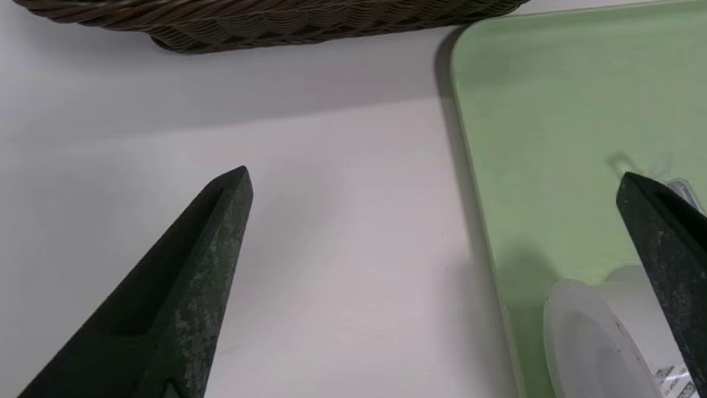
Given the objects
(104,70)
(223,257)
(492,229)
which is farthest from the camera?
(104,70)

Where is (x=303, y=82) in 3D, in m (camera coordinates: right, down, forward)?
(-0.030, -0.072, 0.310)

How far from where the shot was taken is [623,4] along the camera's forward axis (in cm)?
32.7

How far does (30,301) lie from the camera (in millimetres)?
277

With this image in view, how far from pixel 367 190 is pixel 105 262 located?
0.150m

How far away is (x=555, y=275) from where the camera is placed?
279 mm

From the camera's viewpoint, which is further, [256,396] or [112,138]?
[112,138]

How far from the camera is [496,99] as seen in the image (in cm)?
30.6

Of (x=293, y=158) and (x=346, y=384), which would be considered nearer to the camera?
(x=346, y=384)

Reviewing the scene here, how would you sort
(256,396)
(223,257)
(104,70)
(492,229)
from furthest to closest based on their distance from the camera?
1. (104,70)
2. (492,229)
3. (256,396)
4. (223,257)

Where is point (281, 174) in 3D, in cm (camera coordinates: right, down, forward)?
(-4.2, -1.5, 29.5)

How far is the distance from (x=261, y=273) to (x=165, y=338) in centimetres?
20.7

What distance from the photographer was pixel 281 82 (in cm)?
31.0

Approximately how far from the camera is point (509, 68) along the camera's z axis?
1.021 ft

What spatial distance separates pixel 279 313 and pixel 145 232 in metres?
0.088

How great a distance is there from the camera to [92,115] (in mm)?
303

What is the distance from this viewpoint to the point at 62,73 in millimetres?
310

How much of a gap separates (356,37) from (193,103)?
0.109m

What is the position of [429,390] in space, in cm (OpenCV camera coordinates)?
(4.2, 10.4, 26.6)

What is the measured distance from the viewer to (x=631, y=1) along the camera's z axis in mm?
327

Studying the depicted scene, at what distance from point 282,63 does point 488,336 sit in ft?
0.673

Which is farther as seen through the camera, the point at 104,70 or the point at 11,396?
the point at 104,70

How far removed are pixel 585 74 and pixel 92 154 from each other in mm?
308
